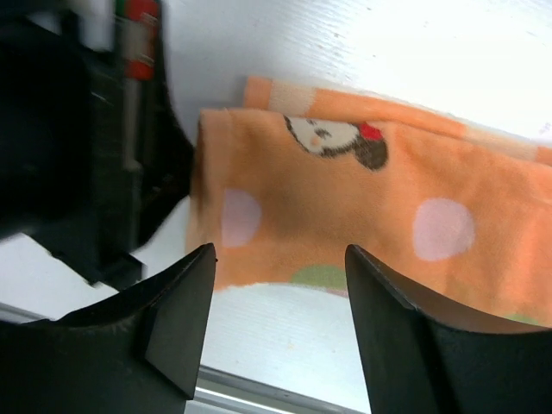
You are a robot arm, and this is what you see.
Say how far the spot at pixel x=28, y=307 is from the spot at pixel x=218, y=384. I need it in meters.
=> The distance is about 0.168 m.
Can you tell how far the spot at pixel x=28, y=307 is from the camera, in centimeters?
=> The camera is 26.7 cm from the spot at pixel x=28, y=307.
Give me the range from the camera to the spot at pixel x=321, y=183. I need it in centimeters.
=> Close to 18.1 cm.
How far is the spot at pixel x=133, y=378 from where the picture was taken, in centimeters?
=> 6.8 cm.
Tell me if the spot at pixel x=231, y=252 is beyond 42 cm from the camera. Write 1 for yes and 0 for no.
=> 0
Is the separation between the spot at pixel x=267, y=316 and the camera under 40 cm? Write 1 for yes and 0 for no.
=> 1
